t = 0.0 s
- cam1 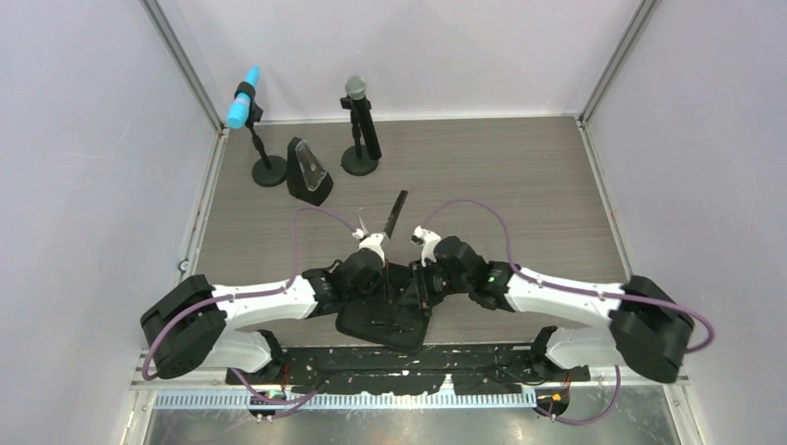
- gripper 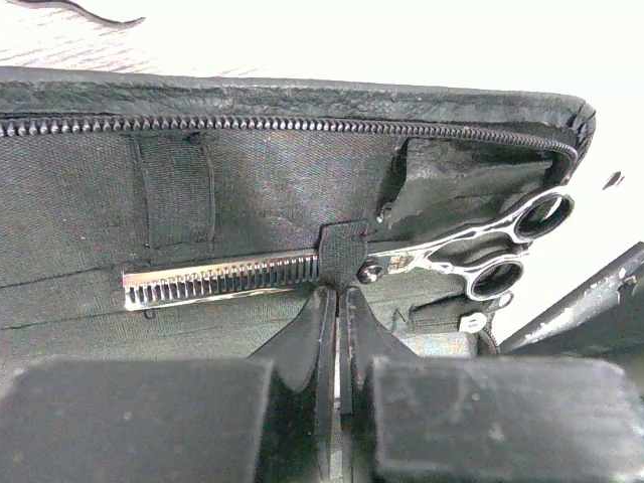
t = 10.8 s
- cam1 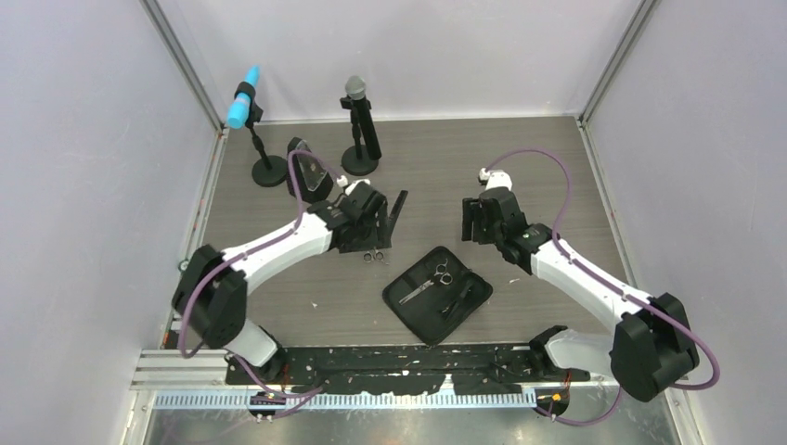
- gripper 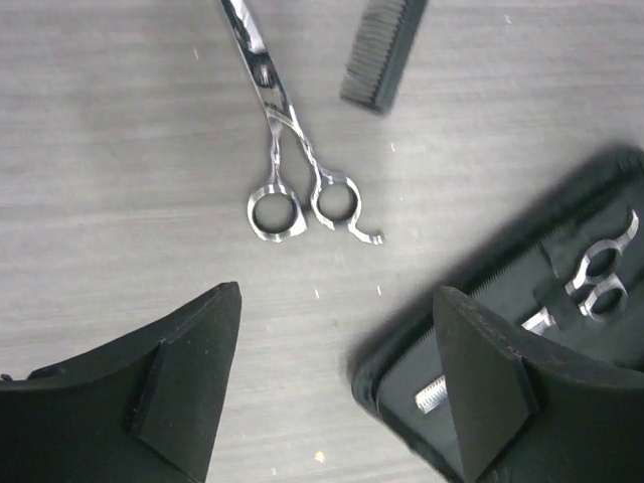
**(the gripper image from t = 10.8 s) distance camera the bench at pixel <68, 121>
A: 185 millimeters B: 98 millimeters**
A

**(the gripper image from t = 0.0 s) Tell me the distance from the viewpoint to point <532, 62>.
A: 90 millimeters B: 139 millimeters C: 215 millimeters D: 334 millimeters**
C

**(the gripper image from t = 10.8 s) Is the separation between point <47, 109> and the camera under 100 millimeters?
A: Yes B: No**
B

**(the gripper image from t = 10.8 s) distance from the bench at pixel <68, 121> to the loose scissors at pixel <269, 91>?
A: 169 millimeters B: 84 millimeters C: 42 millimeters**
B

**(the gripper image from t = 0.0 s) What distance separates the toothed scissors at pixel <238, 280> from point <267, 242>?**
15 millimeters

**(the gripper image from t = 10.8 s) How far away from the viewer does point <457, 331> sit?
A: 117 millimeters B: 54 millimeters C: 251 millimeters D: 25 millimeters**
A

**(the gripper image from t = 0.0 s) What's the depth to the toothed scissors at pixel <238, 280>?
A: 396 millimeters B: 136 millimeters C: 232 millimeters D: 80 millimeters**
B

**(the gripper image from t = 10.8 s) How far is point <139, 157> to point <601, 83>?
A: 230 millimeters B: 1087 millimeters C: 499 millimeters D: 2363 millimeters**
A

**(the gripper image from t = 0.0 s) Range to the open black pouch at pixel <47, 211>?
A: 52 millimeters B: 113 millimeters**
B

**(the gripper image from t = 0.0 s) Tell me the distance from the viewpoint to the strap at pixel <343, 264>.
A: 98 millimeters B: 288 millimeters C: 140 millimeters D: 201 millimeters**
C

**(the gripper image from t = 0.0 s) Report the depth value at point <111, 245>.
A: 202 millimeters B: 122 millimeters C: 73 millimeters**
B

